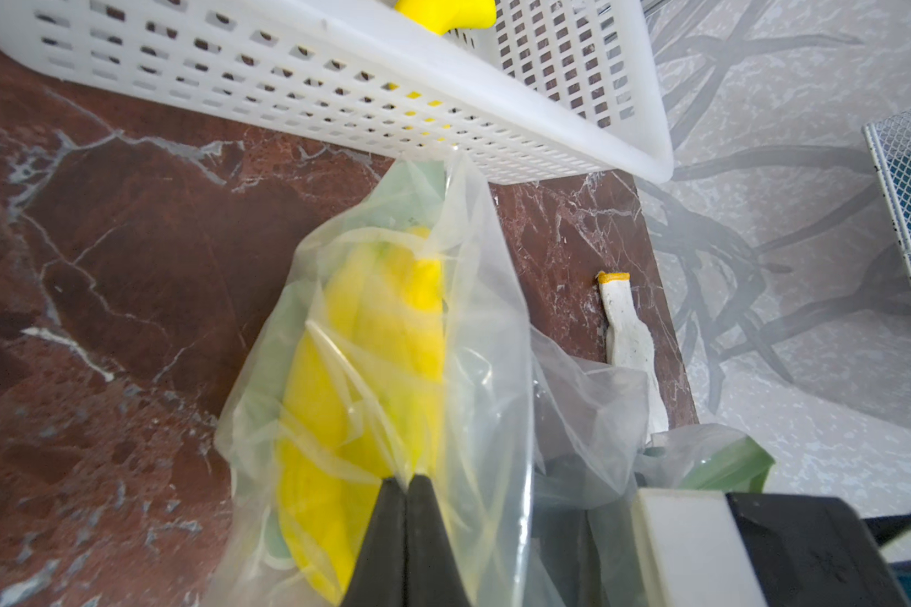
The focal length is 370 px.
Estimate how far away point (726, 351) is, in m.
0.544
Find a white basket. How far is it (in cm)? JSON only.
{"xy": [250, 40], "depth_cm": 10.0}
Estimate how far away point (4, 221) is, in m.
0.114
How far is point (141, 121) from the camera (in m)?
0.143
